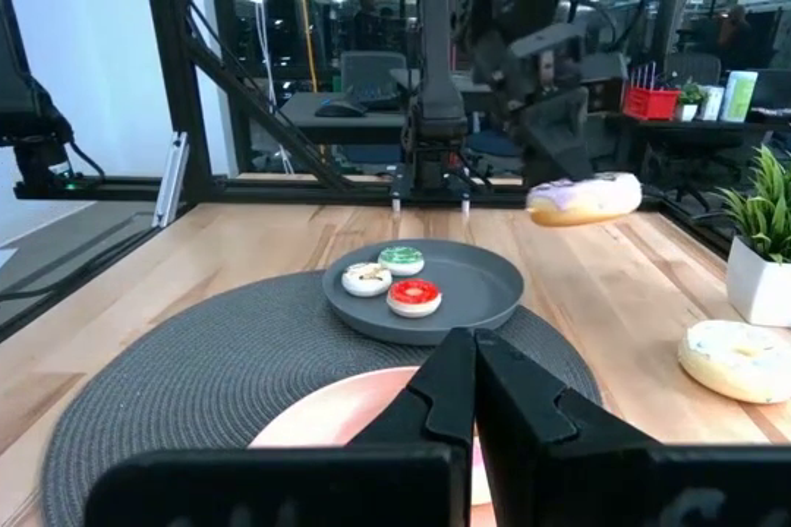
- closer to TCP (the grey plate seen at (476, 278)/the tiny red donut seen at (412, 292)): tiny red donut
- the pink plate seen at (324, 419) approach depth from the jaw tips (centimeters): 14.2
- the pink plate seen at (324, 419) alignment move from the gripper axis (centimeters; positive means right and down): (-7.5, 13.4)
